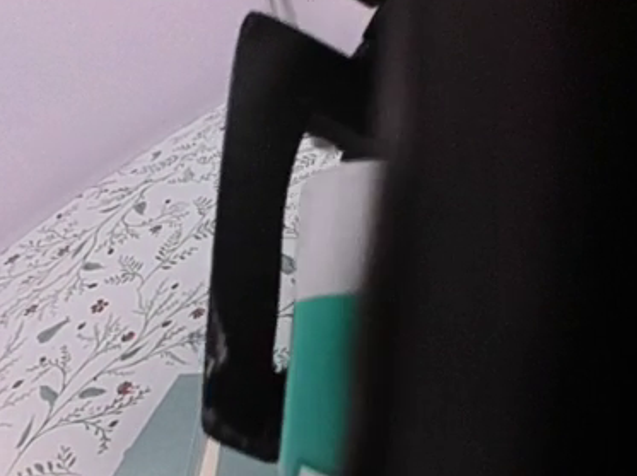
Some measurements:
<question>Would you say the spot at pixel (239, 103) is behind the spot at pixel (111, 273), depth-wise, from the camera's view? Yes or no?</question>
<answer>no</answer>
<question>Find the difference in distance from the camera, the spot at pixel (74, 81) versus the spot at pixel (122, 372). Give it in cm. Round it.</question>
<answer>27 cm</answer>
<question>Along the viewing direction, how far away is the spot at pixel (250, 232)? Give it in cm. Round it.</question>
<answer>10 cm</answer>
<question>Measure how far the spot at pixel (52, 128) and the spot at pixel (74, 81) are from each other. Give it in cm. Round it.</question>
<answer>6 cm</answer>
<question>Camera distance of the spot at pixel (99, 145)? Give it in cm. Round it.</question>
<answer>69 cm</answer>
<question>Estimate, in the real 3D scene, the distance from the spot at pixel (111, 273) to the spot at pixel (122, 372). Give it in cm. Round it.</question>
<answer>13 cm</answer>
